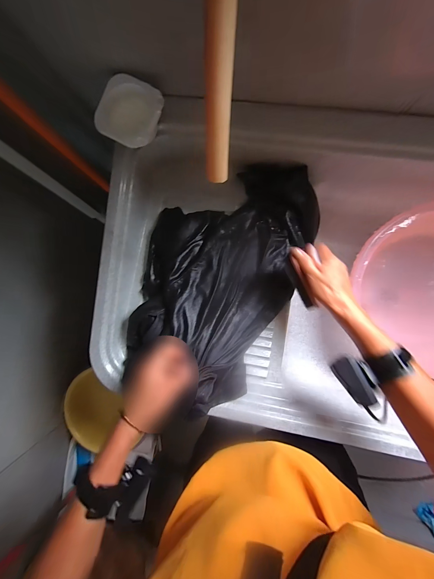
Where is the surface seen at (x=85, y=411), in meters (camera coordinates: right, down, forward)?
(-0.477, 0.442, 0.883)

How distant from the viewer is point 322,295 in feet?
1.20

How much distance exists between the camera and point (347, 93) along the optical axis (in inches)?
15.30

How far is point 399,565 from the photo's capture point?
6.27 inches

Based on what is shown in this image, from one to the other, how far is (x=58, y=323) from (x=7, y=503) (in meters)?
0.49

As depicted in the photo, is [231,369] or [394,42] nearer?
[231,369]

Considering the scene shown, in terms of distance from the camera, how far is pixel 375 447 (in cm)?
41.7

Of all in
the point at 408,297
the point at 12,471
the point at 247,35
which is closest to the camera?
the point at 247,35

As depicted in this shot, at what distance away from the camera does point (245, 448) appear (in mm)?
380

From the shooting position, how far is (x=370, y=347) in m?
0.33

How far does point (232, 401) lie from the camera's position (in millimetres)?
454

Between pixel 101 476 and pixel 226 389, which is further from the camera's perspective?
pixel 226 389

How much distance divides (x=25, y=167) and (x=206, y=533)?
0.66 m

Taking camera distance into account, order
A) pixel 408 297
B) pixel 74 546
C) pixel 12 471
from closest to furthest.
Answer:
pixel 74 546 → pixel 408 297 → pixel 12 471

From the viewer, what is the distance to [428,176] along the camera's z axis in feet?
1.51

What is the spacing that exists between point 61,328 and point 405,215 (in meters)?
0.98

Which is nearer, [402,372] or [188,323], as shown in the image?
[402,372]

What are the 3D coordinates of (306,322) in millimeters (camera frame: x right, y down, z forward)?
(225, 82, 609)

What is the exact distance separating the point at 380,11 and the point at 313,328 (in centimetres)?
75.0

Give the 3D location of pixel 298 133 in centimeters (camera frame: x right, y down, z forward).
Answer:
(14.7, -27.9, 43.6)

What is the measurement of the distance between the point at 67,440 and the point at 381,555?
1004 millimetres

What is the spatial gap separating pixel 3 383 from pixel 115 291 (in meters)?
0.47

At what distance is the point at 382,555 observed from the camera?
167 millimetres
